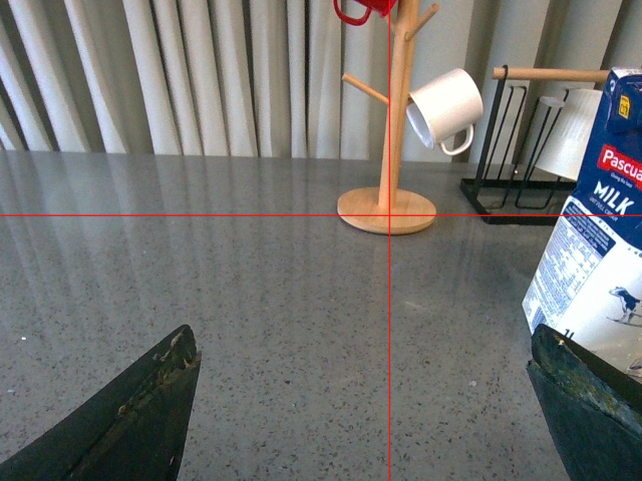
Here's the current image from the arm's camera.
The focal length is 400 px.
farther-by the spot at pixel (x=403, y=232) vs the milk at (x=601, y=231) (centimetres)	21.0
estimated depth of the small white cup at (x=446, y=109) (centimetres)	43.0
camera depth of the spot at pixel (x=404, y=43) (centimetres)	41.0
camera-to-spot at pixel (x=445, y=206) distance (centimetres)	56.0
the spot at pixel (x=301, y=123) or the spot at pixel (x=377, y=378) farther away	spot at pixel (x=301, y=123)
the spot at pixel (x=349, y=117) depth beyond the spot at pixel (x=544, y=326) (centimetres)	58.5
